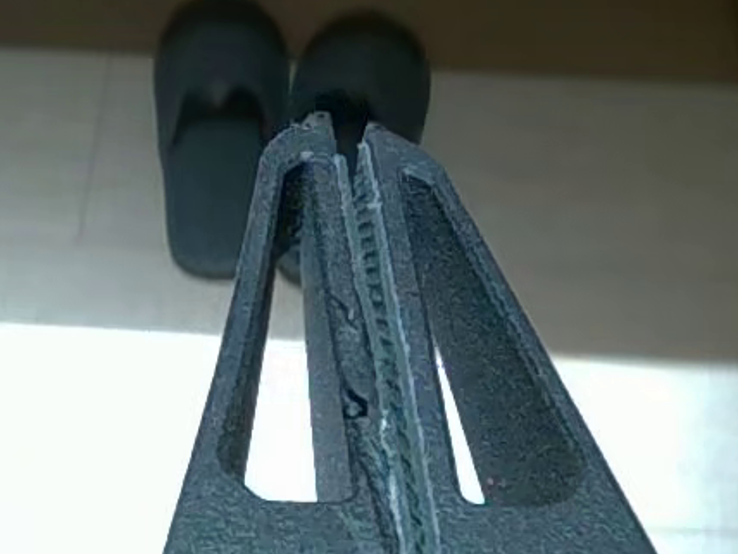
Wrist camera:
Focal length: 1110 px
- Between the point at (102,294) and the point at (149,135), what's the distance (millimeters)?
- It's about 148 millimeters.
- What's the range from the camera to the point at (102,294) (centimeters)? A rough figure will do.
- About 80 centimeters from the camera.
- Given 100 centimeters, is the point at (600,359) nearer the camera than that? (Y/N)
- Y.
